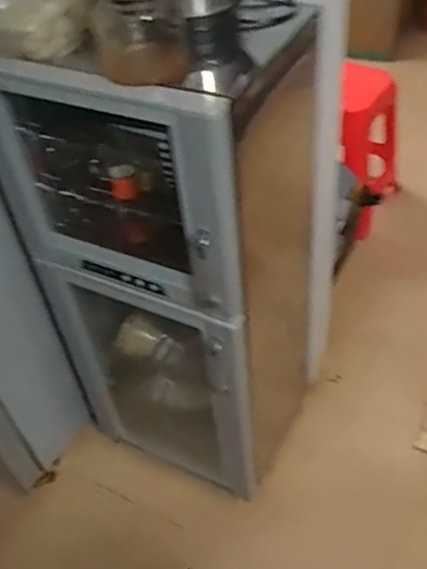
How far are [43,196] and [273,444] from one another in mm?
916

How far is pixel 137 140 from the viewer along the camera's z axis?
1.21m

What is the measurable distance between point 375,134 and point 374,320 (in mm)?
661

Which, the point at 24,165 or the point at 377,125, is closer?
the point at 24,165

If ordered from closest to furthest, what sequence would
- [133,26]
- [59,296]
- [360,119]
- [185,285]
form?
1. [133,26]
2. [185,285]
3. [59,296]
4. [360,119]

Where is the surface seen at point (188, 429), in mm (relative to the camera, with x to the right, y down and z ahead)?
(-65, 381, 1594)

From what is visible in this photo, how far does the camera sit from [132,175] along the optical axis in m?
1.21

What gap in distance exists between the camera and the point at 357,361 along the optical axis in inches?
80.27

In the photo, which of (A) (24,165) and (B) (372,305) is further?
(B) (372,305)

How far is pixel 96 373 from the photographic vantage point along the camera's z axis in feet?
5.30

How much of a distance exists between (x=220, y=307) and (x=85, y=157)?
0.45 metres

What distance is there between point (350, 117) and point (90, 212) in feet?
3.52

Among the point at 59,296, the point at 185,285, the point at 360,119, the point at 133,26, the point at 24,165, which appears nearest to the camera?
the point at 133,26

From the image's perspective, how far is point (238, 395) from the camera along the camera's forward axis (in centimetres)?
125.4

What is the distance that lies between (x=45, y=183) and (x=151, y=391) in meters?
0.65

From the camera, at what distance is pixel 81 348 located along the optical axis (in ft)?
5.12

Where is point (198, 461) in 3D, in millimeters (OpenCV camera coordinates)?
(-40, 466, 1601)

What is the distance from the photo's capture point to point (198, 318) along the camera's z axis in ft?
3.51

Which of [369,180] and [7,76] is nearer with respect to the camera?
[7,76]

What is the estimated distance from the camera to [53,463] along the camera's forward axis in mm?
1687

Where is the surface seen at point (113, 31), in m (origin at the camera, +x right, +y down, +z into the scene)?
(-0.142, -0.358, 0.851)

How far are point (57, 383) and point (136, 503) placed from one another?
1.408 ft

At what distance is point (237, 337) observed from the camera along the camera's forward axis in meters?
1.16
